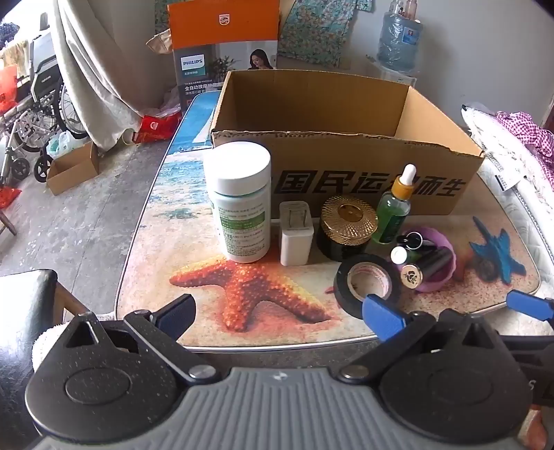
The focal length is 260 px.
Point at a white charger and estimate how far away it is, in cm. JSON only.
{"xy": [296, 235], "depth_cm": 22.8}
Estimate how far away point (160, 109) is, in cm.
121.5
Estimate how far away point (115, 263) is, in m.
0.778
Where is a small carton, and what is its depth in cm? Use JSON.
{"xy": [73, 170], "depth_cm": 98.5}
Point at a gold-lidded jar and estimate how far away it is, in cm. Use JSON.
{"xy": [348, 225], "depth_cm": 24.1}
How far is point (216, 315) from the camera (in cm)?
22.9
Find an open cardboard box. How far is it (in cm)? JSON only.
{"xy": [346, 166], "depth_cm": 24.5}
